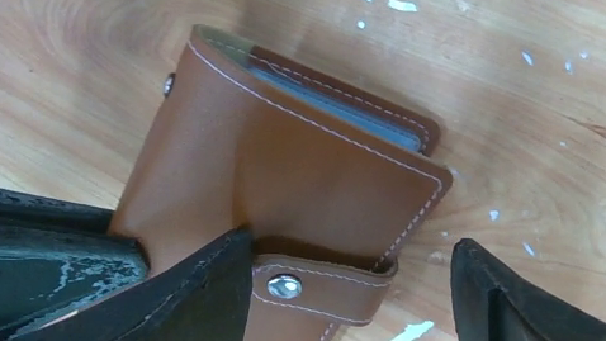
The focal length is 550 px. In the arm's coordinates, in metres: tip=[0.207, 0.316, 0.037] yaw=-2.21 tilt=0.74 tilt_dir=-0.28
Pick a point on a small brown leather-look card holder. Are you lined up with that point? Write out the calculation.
Small brown leather-look card holder: at (282, 155)
Going straight down, the gripper lands at: (350, 243)
Error right in the image ≈ -0.011 m
Error up in the image ≈ 0.027 m
Image right, in the arm's axes = (cos(yaw), sin(yaw)) = (cos(-2.21), sin(-2.21)) = (-0.597, -0.803)
Image up, in the arm's axes = (-sin(yaw), cos(yaw)) = (0.803, -0.597)
Move = error right × image right + error up × image up = -0.011 × (-0.597, -0.803) + 0.027 × (0.803, -0.597) = (0.028, -0.007) m
Target = tip + move = (0.207, 0.316) + (0.028, -0.007) = (0.235, 0.309) m
Distance to move = √(0.028² + (-0.007)²) = 0.029 m
Lined up (within 0.02 m)? 0.029 ≥ 0.02, so no
